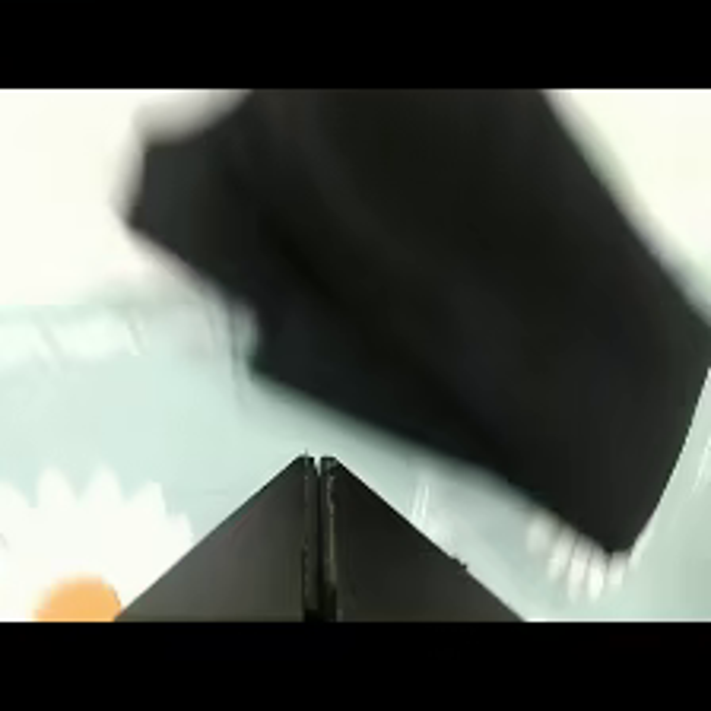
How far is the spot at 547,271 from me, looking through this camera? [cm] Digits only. 44.7
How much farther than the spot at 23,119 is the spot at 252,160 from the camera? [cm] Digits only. 4.7
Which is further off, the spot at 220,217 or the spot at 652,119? spot at 652,119
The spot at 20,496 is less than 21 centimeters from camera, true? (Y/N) N
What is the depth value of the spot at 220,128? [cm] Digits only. 34.8
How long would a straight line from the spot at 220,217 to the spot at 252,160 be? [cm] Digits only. 3.2
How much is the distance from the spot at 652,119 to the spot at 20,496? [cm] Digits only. 43.2
